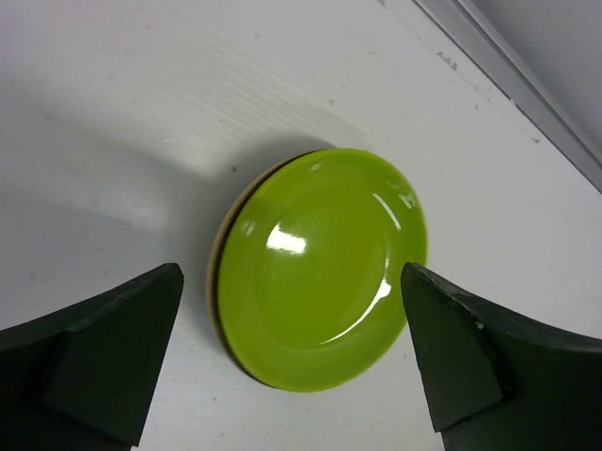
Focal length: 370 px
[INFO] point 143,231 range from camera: 19cm
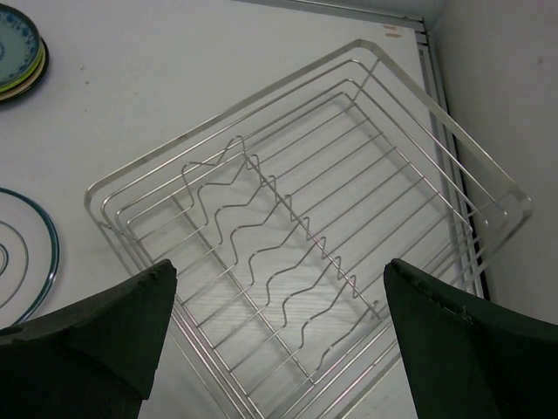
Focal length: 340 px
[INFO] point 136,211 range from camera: 42cm
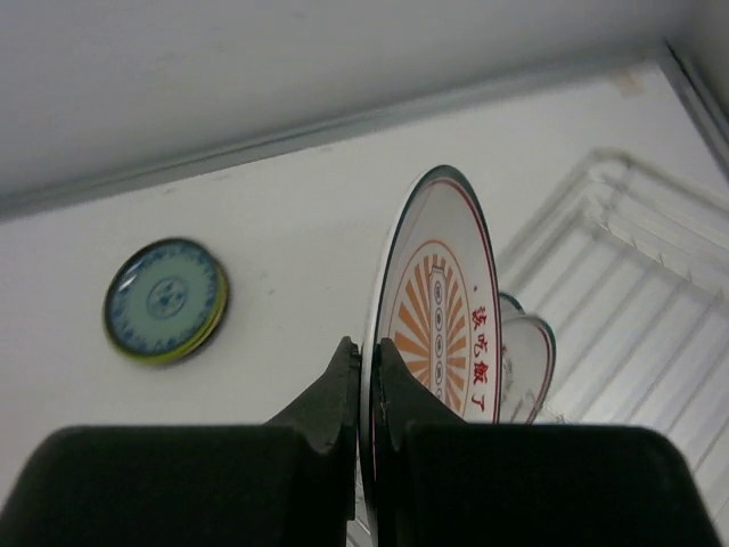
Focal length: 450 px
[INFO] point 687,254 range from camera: 46cm
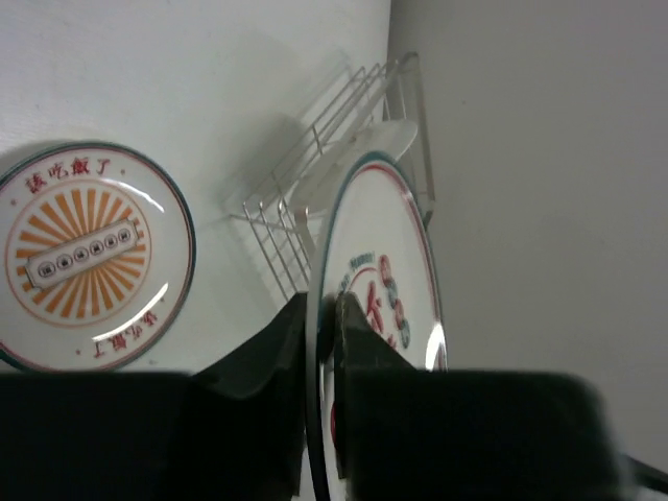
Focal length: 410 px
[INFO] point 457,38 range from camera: 79cm
